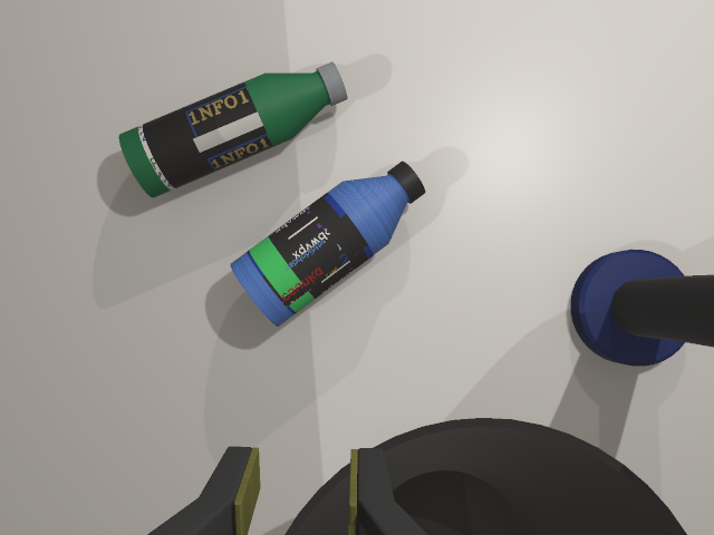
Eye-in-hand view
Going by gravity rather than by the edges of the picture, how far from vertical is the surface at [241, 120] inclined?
71°
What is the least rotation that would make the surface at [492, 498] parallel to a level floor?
0°
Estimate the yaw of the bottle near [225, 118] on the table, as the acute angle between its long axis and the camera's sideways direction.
24°
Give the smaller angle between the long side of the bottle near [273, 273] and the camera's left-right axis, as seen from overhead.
37°
